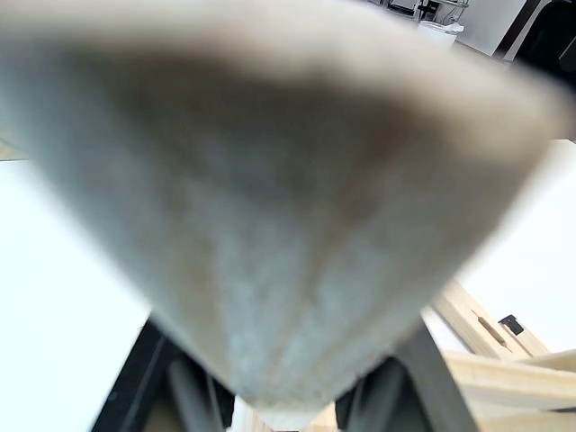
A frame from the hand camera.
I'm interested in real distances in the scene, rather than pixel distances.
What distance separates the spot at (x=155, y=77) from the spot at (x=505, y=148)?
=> Just about 80 mm.
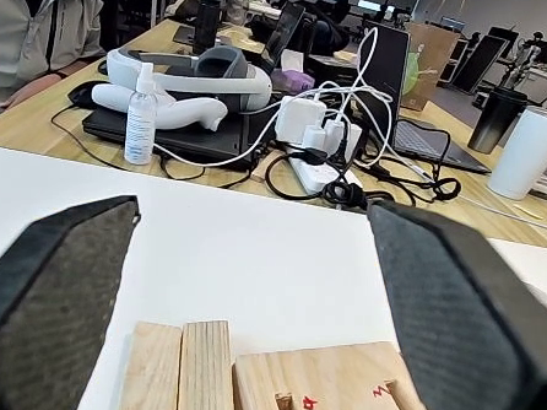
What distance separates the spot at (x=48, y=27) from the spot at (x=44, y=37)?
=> Just about 25 mm.
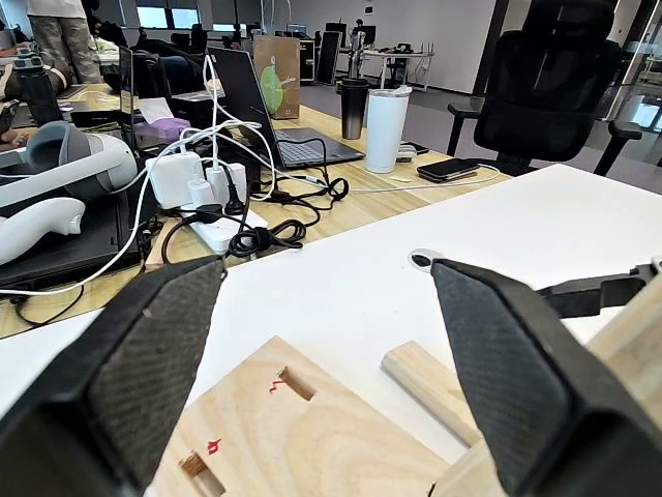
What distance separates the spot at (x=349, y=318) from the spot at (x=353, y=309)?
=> Just about 16 mm.
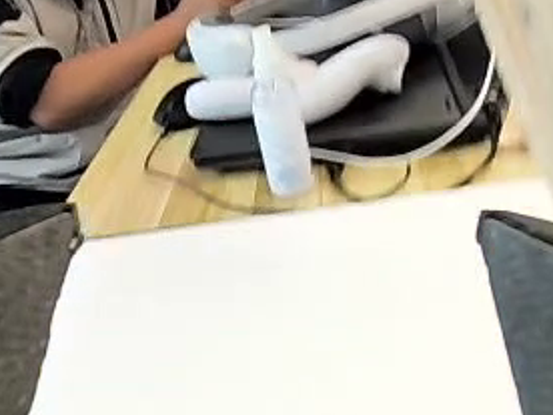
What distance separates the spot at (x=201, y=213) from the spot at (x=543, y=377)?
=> Just about 446 mm.
